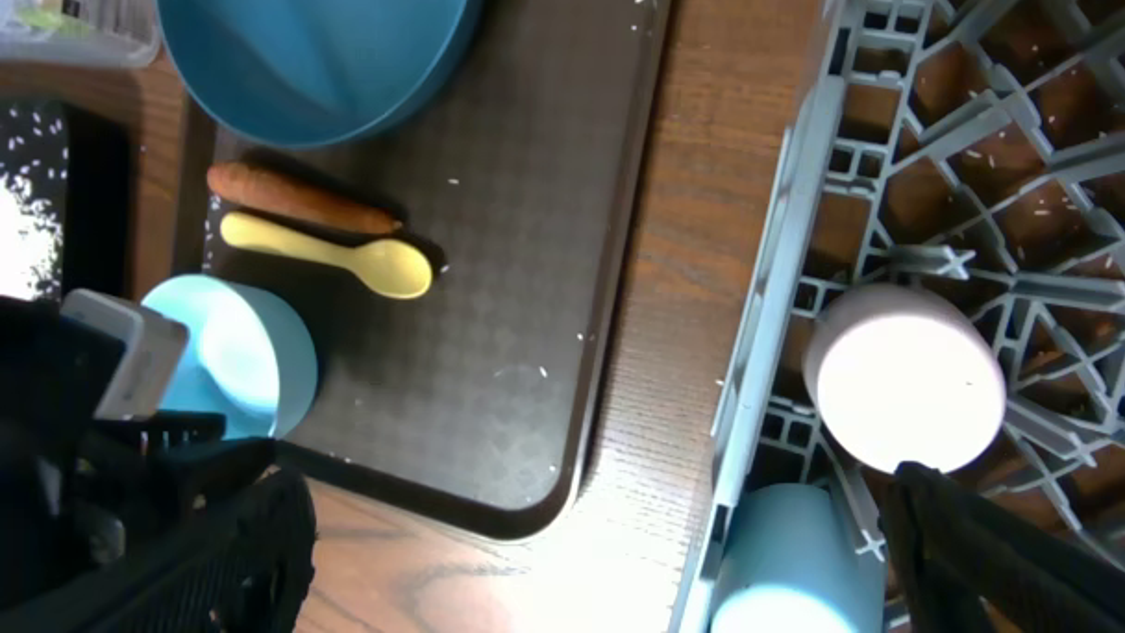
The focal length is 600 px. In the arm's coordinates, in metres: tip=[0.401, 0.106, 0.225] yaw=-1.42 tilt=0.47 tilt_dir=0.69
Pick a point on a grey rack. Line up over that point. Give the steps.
Grey rack: at (1096, 274)
Spot straight below the gripper: (700, 349)
Offset right in the image ≈ 0.175 m
Offset up in the image ≈ 0.039 m
Image right, in the arm's axes = (cos(yaw), sin(yaw)) = (cos(-1.42), sin(-1.42)) = (0.150, -0.989)
Image up, in the arm's axes = (-sin(yaw), cos(yaw)) = (0.989, 0.150)
Move = offset right × image right + offset up × image up = 0.175 × (0.150, -0.989) + 0.039 × (0.989, 0.150) = (0.065, -0.167) m
New position = tip + move = (0.401, 0.106) + (0.065, -0.167) = (0.466, -0.061) m
Distance to move = √(0.065² + (-0.167)²) = 0.179 m
Lined up before the move (within 0.02 m)? 0.179 ≥ 0.02, so no
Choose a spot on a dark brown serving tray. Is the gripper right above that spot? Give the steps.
Dark brown serving tray: at (446, 426)
Spot straight below the gripper: (700, 349)
Offset right in the image ≈ -0.150 m
Offset up in the image ≈ -0.052 m
Image right, in the arm's axes = (cos(yaw), sin(yaw)) = (cos(-1.42), sin(-1.42)) = (0.150, -0.989)
Image up, in the arm's axes = (-sin(yaw), cos(yaw)) = (0.989, 0.150)
Move = offset right × image right + offset up × image up = -0.150 × (0.150, -0.989) + (-0.052) × (0.989, 0.150) = (-0.074, 0.141) m
New position = tip + move = (0.401, 0.106) + (-0.074, 0.141) = (0.327, 0.247) m
Distance to move = √((-0.074)² + 0.141²) = 0.159 m
Lined up (within 0.02 m)? 0.159 ≥ 0.02, so no
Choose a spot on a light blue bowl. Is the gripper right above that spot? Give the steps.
Light blue bowl: at (319, 49)
Spot straight below the gripper: (700, 349)
Offset right in the image ≈ -0.229 m
Offset up in the image ≈ 0.177 m
Image right, in the arm's axes = (cos(yaw), sin(yaw)) = (cos(-1.42), sin(-1.42)) = (0.150, -0.989)
Image up, in the arm's axes = (-sin(yaw), cos(yaw)) = (0.989, 0.150)
Move = offset right × image right + offset up × image up = -0.229 × (0.150, -0.989) + 0.177 × (0.989, 0.150) = (0.141, 0.253) m
New position = tip + move = (0.401, 0.106) + (0.141, 0.253) = (0.542, 0.359) m
Distance to move = √(0.141² + 0.253²) = 0.290 m
Lined up (within 0.02 m)? 0.290 ≥ 0.02, so no
